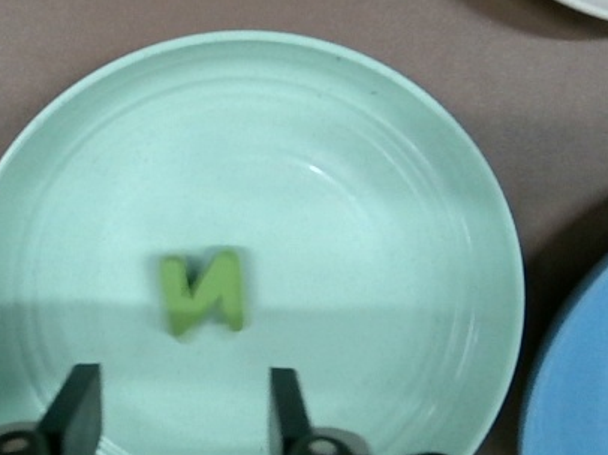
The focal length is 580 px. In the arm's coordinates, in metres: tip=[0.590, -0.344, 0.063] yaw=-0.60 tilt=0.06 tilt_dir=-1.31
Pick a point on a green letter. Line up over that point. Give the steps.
Green letter: at (204, 291)
Where the gripper would land: (186, 335)
Error right in the image ~ 0.007 m
Error up in the image ~ 0.022 m
Image right, in the arm's axes = (cos(yaw), sin(yaw)) = (cos(-0.60), sin(-0.60)) = (0.825, -0.565)
Image up, in the arm's axes = (-sin(yaw), cos(yaw)) = (0.565, 0.825)
Move = error right * image right + error up * image up = 0.007 * (0.825, -0.565) + 0.022 * (0.565, 0.825) = (0.018, 0.014) m
New position = tip + move = (0.590, -0.344) + (0.018, 0.014) = (0.608, -0.330) m
Length of the move = sqrt(0.018**2 + 0.014**2) = 0.023 m
Already lined up (within 0.02 m)? 0.023 >= 0.02, so no
